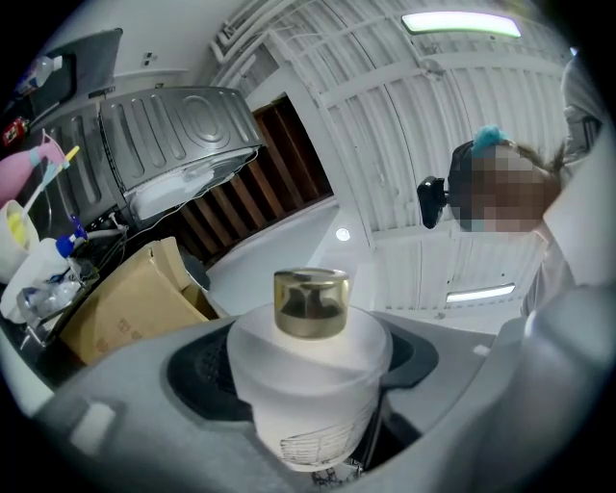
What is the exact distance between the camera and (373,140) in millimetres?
1260

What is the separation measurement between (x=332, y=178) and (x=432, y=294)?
2.630m

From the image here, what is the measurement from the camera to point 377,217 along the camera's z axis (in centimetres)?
178.6

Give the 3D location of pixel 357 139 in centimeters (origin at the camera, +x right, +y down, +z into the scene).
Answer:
(54.9, -114.8, 132.3)

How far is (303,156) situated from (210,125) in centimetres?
117.8

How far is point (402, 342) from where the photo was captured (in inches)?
2.42

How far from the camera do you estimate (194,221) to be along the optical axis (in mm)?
1699

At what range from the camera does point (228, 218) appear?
1.709 metres

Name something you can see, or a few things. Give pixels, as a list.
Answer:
- bottle [308,385]

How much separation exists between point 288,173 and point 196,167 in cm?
124.2

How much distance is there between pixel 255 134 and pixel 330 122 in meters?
0.807

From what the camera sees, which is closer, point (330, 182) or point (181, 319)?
point (181, 319)

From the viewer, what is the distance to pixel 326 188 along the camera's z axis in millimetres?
1802

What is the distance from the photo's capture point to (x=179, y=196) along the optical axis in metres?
0.592

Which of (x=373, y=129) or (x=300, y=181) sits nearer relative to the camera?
(x=373, y=129)

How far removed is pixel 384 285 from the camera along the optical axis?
243.1 centimetres

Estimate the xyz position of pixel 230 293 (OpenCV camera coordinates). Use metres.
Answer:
(-0.644, 0.408, 1.113)
